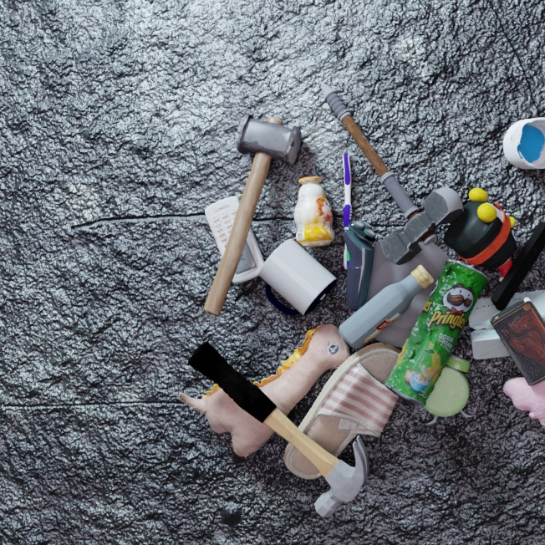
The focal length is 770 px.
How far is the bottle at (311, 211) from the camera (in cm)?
121.4
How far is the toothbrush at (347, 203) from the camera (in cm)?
123.3
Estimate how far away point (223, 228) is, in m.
1.236
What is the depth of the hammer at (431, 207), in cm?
119.5
